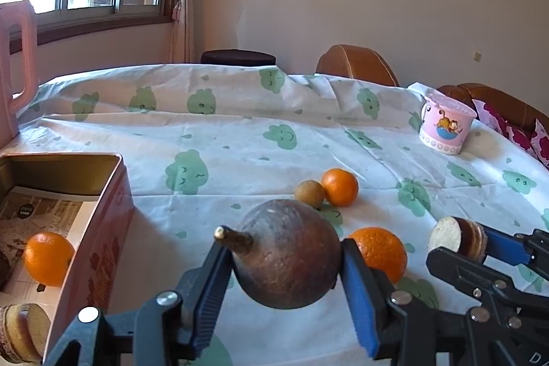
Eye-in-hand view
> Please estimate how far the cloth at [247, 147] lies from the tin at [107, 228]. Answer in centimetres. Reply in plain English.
Around 20.4 cm.
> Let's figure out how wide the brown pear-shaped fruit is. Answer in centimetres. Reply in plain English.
My estimate is 4.4 cm.
